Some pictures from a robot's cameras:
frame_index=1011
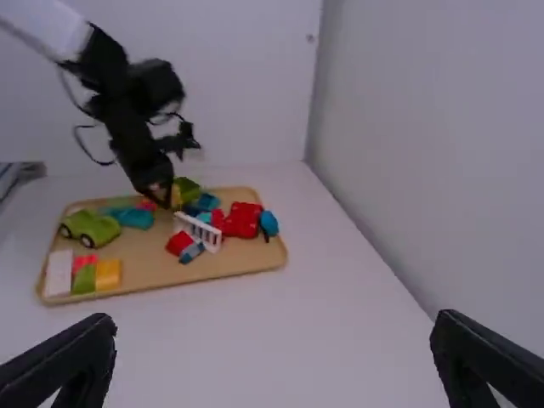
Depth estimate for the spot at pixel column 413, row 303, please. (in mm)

512 millimetres

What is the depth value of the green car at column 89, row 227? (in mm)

563 millimetres

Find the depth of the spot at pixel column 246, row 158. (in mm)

870 millimetres

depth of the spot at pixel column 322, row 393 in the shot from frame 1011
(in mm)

382 millimetres

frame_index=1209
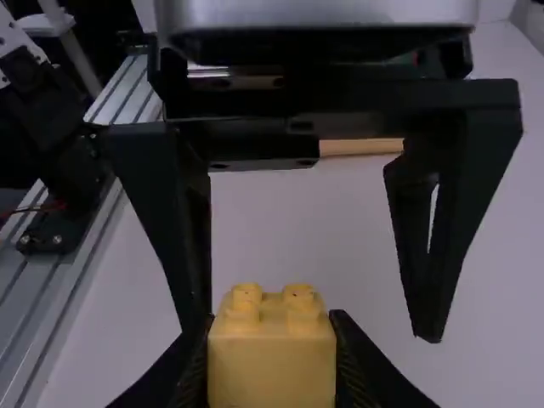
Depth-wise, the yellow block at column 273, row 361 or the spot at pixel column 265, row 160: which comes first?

the yellow block at column 273, row 361

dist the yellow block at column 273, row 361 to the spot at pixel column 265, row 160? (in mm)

83 millimetres

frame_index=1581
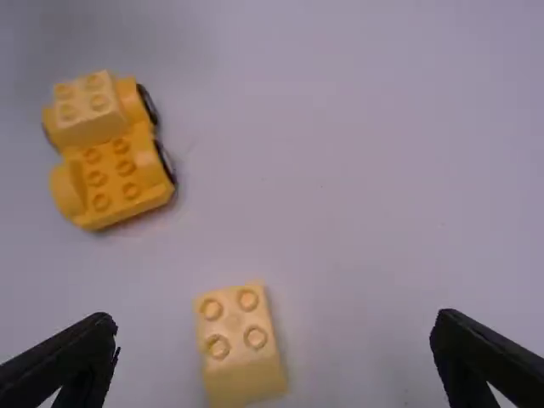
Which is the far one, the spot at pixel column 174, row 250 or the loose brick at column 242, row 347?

the spot at pixel column 174, row 250

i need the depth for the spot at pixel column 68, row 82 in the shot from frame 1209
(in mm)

336 millimetres

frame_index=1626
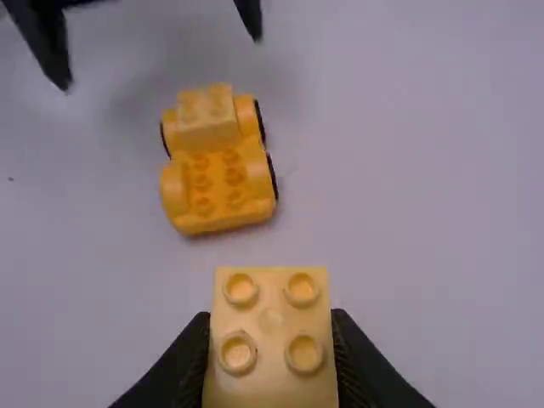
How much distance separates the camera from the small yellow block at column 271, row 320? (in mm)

87 millimetres

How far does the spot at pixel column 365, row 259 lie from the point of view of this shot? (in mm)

164 millimetres

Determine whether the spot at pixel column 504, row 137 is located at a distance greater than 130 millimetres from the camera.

yes

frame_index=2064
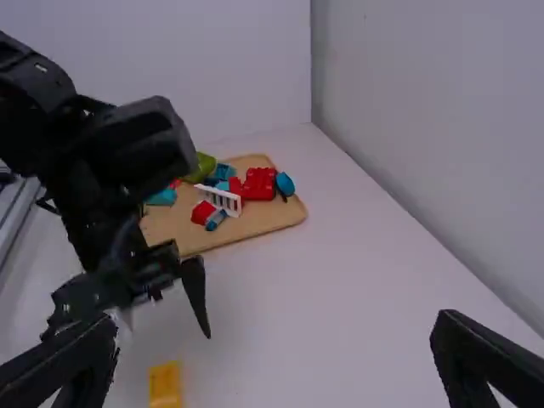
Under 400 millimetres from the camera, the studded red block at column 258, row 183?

no

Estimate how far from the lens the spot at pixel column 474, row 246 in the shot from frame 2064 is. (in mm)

491 millimetres

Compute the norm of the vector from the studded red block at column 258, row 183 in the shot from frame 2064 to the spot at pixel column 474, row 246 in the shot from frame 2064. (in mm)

374 millimetres

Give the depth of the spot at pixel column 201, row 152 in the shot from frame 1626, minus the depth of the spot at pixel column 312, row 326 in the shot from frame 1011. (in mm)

-275 millimetres

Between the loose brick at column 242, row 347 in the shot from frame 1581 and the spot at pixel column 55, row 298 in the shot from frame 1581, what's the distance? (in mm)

107 millimetres

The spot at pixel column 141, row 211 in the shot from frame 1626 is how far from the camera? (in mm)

199 millimetres

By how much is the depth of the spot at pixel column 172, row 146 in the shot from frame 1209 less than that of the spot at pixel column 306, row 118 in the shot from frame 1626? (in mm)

133 millimetres

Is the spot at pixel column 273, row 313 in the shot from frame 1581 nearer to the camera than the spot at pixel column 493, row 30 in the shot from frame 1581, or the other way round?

the spot at pixel column 273, row 313 in the shot from frame 1581

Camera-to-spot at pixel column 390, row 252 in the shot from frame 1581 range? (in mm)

174 millimetres

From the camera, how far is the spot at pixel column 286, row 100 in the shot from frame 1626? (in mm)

241 millimetres

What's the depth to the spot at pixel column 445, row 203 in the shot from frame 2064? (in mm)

530 millimetres

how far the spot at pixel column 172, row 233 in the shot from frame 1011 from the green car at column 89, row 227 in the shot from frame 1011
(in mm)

138 millimetres

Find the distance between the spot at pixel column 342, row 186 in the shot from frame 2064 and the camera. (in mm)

667 millimetres

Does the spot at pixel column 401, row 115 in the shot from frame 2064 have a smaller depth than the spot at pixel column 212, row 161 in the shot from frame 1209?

no

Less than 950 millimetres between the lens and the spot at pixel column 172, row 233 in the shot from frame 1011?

yes

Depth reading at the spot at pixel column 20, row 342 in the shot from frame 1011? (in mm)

408 millimetres

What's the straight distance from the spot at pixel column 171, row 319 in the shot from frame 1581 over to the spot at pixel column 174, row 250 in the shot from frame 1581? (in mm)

36 millimetres

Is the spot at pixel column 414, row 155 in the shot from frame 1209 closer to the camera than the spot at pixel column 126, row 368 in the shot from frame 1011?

yes

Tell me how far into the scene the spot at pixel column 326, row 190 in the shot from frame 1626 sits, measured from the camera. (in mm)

191 millimetres

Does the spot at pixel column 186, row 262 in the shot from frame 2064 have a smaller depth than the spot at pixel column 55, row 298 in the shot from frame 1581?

no

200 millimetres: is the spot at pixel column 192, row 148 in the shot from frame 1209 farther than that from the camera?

no

